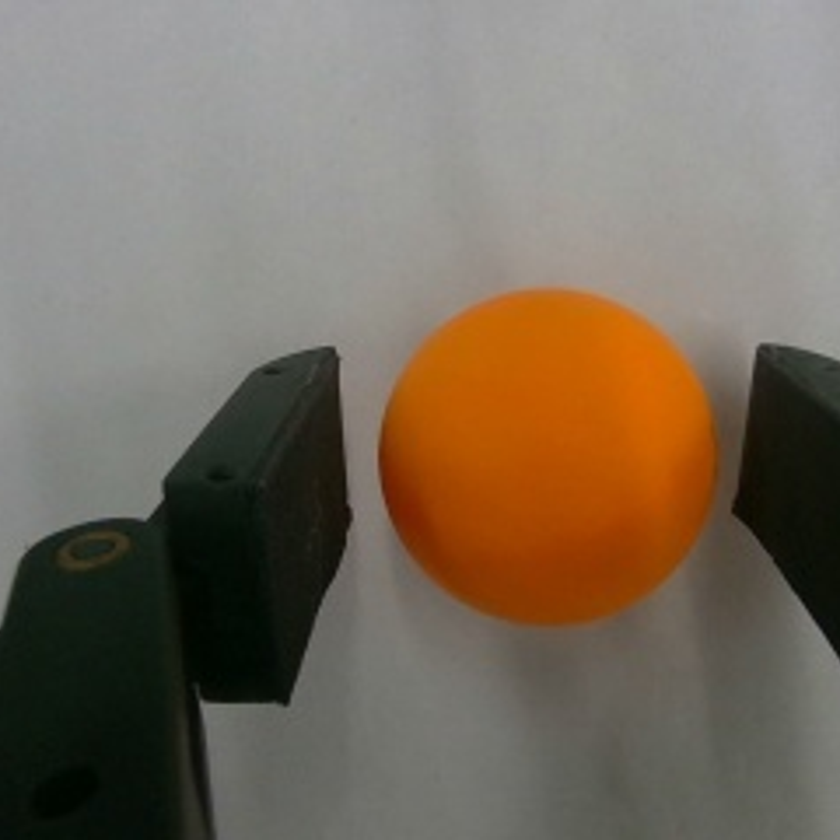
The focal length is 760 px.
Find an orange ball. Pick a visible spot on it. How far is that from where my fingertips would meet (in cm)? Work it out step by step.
Where the fingertips would meet: pixel (552, 464), depth ~ 11.2 cm
Orange ball: pixel (547, 460), depth ~ 8.1 cm
Forward = object depth - fingertip depth = 8.1 - 11.2 = -3.1 cm
Right of the fingertips ~ -0.3 cm
Down from the fingertips ~ -0.2 cm
Distance = sqrt(forward**2 + right**2 + down**2) = sqrt((-3.1)**2 + (-0.3)**2 + (-0.2)**2) = 3.1 cm
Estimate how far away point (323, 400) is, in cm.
9.0
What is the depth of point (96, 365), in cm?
12.0
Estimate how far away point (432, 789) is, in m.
0.113
